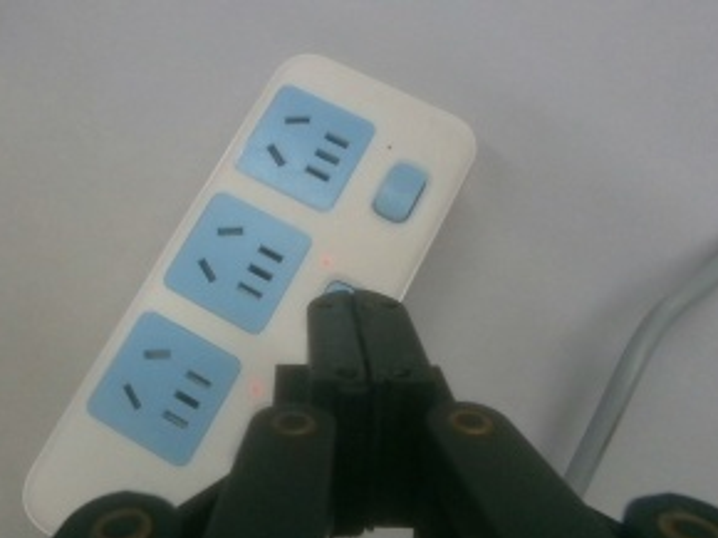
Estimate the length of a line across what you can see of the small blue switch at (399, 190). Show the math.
Real size ≈ 1.9 cm
Endpoints: (386, 218), (413, 165)
Apparent size = √((413 − 386)² + (218 − 165)²) = 59 px
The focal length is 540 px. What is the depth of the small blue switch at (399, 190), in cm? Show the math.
Depth = focal length × real size ÷ apparent size = 540 × 1.9 ÷ 59 = 17.4 cm
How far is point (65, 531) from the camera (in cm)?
5.6
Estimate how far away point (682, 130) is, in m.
0.197
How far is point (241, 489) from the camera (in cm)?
6.0
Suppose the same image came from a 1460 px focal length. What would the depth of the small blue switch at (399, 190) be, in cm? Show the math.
Depth = focal length × real size ÷ apparent size = 1460 × 1.9 ÷ 59 = 47.0 cm
